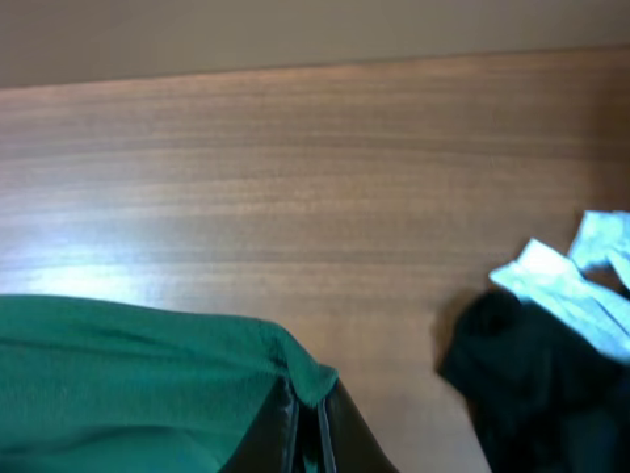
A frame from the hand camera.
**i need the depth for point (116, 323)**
0.232 m

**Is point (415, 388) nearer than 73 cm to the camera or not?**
yep

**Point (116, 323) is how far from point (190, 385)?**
0.055 m

